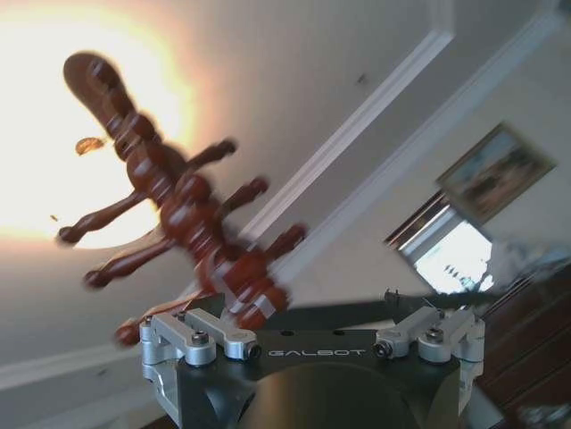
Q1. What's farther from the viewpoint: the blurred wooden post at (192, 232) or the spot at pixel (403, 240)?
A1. spot at pixel (403, 240)

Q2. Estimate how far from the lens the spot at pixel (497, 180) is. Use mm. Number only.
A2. 2855

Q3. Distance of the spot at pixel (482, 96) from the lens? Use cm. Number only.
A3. 293.0

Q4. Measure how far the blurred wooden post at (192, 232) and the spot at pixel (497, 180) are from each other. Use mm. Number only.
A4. 3083

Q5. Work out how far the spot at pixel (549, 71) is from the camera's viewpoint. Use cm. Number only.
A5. 273.6

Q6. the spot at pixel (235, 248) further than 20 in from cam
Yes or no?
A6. no

